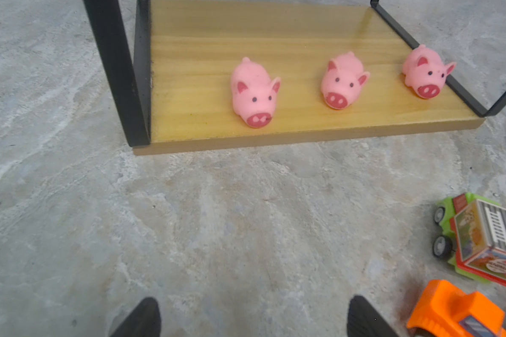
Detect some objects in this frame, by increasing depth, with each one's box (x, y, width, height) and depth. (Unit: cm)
1. pink toy pig: [231, 57, 50, 71]; 19.0 cm
2. pink plush toy: [321, 52, 49, 58]; 21.6 cm
3. pink toy pig: [402, 45, 54, 54]; 24.4 cm

